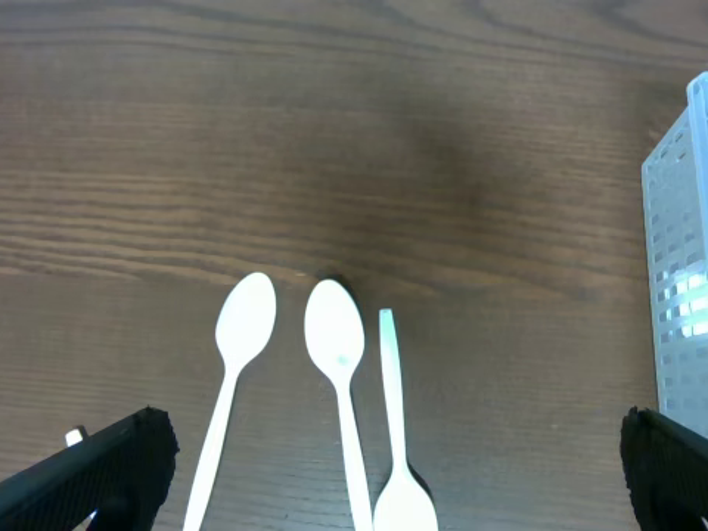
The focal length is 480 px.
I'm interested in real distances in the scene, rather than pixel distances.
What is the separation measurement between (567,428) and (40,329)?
35.7 centimetres

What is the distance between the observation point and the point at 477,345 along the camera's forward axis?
0.312 meters

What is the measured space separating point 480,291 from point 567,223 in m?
0.082

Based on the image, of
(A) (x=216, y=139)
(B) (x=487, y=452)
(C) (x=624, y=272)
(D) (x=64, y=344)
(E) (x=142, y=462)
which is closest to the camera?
(E) (x=142, y=462)

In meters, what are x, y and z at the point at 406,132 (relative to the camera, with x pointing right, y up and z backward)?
(0.040, 0.101, -0.361)

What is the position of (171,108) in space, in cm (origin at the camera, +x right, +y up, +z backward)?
(-14.1, 12.2, -38.4)

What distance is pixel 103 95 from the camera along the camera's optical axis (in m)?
0.393

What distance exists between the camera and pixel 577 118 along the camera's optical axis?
35.2 centimetres

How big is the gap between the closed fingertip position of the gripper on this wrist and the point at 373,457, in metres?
0.222

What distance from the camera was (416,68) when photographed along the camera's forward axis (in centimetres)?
37.6

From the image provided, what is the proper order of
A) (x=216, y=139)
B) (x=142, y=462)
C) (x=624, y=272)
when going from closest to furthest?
1. (x=142, y=462)
2. (x=624, y=272)
3. (x=216, y=139)

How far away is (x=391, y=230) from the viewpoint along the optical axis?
34.0cm

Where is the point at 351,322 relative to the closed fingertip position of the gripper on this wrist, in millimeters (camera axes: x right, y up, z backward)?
(-8, -4, -223)

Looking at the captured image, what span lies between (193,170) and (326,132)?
0.338 feet

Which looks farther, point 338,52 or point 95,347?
point 338,52

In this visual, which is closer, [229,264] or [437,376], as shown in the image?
[437,376]

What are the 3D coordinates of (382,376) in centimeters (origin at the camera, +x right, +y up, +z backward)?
(1.9, -7.3, -31.2)

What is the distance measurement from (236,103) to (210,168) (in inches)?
2.27

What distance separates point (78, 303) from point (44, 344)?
1.33 inches

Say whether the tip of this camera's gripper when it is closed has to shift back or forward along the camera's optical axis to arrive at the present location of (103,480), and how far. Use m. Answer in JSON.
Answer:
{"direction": "back", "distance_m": 0.017}

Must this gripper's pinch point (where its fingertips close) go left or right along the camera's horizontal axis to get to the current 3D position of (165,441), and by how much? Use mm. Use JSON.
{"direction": "left", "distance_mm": 44}

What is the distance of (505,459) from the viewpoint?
29.1cm

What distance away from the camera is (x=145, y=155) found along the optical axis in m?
0.374

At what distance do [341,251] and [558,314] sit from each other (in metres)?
0.155

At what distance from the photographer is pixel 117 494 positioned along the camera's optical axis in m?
0.082

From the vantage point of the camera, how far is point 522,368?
1.002 ft
